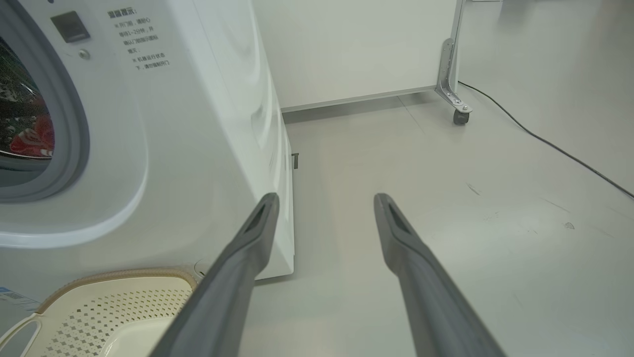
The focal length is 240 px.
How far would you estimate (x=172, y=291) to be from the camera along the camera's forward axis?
15.18 inches

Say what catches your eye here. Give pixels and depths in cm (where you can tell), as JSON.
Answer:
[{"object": "caster", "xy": [460, 117], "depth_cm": 72.3}, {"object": "white panel", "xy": [346, 45], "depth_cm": 70.6}, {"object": "black cable", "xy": [545, 141]}]

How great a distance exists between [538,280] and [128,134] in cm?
61.5

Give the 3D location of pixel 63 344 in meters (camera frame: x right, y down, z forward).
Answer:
(-0.388, 0.227, 0.349)

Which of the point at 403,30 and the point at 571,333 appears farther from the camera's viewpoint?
the point at 403,30

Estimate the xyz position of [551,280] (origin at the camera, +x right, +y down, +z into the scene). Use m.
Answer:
(0.391, 0.139, 0.383)

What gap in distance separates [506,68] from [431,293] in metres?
1.31

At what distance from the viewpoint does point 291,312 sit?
422 millimetres

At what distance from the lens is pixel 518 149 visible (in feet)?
2.05

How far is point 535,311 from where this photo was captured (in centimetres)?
35.7

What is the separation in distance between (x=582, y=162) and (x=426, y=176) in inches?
14.67

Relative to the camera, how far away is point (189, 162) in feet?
0.84

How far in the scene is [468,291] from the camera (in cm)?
39.6

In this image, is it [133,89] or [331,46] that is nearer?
[133,89]

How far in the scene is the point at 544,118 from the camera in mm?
698

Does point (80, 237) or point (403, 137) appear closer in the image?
point (80, 237)

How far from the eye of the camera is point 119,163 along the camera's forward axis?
0.26 m

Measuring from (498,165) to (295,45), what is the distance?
637 mm
